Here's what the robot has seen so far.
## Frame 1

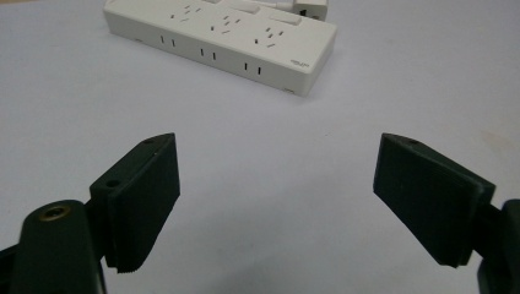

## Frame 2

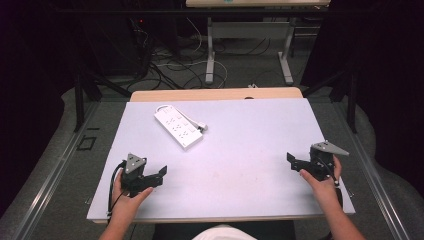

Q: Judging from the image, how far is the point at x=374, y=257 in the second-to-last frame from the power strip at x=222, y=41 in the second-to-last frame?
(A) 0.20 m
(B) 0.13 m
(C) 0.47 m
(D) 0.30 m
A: (A) 0.20 m
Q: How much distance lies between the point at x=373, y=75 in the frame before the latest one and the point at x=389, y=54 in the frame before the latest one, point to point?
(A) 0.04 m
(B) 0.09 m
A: (A) 0.04 m
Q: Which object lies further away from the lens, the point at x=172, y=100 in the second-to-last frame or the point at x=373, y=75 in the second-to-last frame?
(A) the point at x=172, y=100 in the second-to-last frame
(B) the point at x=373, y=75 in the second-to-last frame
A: (B) the point at x=373, y=75 in the second-to-last frame
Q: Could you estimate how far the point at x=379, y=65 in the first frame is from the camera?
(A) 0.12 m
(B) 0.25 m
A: (B) 0.25 m
